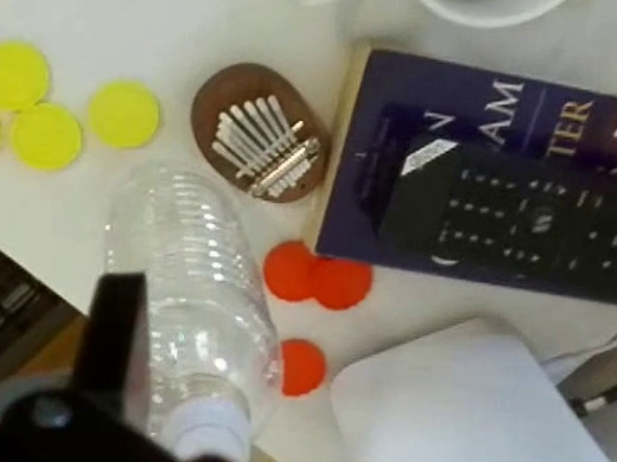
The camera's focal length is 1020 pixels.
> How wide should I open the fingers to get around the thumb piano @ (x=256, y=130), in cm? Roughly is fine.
approximately 7 centimeters
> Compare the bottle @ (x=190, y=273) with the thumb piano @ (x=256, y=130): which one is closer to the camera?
the bottle
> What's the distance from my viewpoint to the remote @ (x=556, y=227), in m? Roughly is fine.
approximately 0.46 meters
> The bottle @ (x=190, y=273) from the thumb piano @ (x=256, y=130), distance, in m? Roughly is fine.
approximately 0.11 meters
